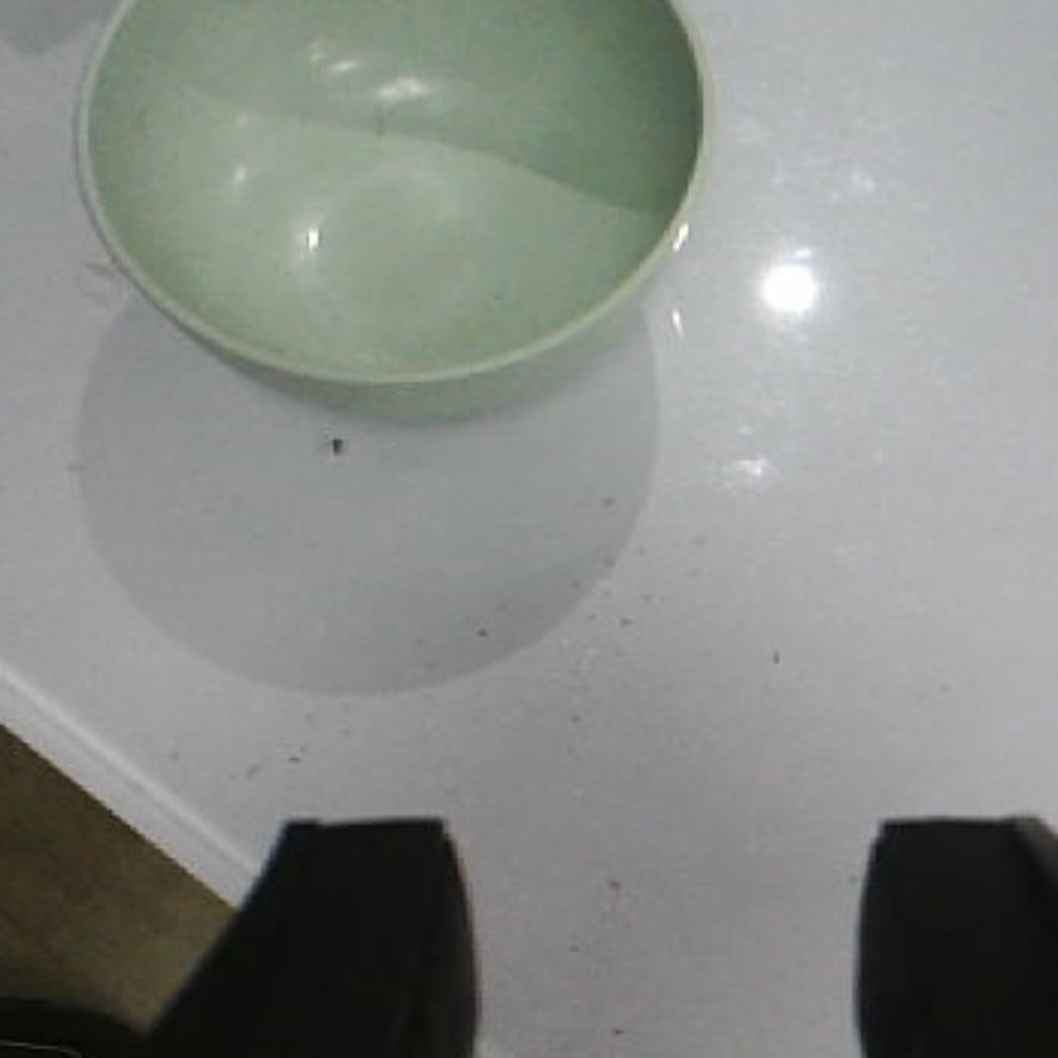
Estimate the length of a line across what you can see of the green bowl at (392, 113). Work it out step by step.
Actual size ≈ 12.7 cm
Edges: (77, 128), (701, 128)
Apparent size = 701 - 77 = 624 px
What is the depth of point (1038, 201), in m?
0.385
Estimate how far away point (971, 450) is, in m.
0.356
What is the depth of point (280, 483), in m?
0.346
